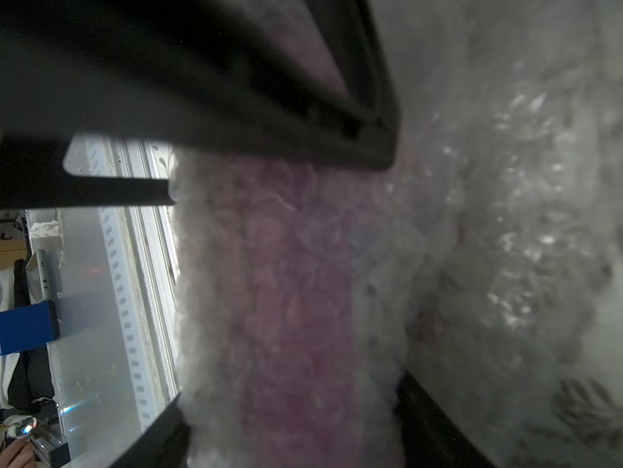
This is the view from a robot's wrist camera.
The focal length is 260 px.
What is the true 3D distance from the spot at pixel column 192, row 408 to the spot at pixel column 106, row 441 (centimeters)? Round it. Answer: Estimated: 37 centimeters.
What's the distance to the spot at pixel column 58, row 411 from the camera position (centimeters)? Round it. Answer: Its depth is about 47 centimeters.
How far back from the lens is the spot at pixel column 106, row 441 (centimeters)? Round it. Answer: Roughly 31 centimeters.
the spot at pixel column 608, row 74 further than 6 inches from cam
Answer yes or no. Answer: No
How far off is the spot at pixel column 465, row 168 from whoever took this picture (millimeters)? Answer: The spot at pixel column 465, row 168 sits about 80 millimeters away.
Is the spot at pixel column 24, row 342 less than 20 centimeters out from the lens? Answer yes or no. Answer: No
